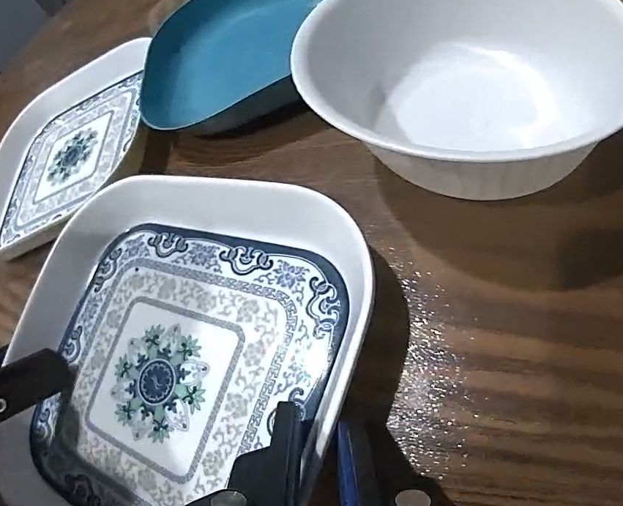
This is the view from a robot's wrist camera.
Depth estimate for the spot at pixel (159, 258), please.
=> 17.8 cm
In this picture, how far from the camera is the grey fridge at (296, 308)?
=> can't see any grey fridge
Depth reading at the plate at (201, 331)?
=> 15.5 cm
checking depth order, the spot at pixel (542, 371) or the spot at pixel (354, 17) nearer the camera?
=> the spot at pixel (542, 371)
